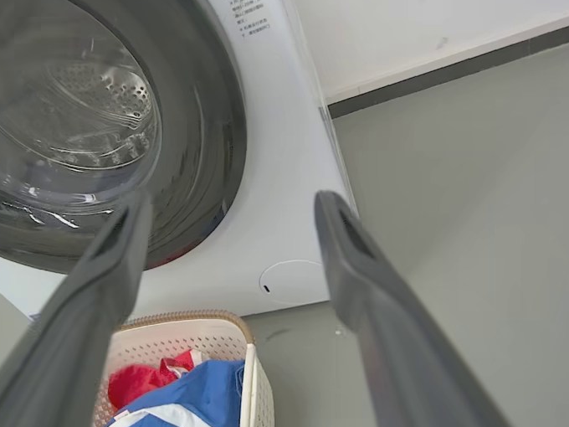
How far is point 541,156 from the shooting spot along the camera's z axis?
0.802 metres

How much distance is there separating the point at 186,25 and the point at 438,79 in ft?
2.902

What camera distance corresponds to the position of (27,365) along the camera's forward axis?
6.2 cm

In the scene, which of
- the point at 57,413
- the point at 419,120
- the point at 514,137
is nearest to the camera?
the point at 57,413

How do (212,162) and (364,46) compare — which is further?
(364,46)

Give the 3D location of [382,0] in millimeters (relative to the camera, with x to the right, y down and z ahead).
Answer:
(220, -481, 934)

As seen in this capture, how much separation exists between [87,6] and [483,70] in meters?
0.984

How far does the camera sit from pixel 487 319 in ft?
2.055

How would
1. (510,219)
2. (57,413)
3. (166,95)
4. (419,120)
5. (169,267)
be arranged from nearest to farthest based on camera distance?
(57,413), (166,95), (169,267), (510,219), (419,120)

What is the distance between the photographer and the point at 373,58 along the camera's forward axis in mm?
1024

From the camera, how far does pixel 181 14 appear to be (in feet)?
1.095

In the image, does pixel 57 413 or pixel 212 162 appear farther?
pixel 212 162

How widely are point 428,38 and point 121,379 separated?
3.187 ft

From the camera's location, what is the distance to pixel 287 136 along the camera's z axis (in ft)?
1.549

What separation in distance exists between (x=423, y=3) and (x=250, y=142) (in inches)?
27.81

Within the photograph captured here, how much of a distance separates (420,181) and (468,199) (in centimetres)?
9.9

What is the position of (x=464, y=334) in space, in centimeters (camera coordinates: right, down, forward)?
(24.5, 16.5, 62.1)

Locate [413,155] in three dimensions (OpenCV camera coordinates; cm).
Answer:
(27.0, -12.6, 92.1)

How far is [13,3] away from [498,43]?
1.020 metres

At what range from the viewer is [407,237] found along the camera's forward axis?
0.771m

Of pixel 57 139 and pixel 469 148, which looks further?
pixel 469 148

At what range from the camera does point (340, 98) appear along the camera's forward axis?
1080mm

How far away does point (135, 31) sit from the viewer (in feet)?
1.174
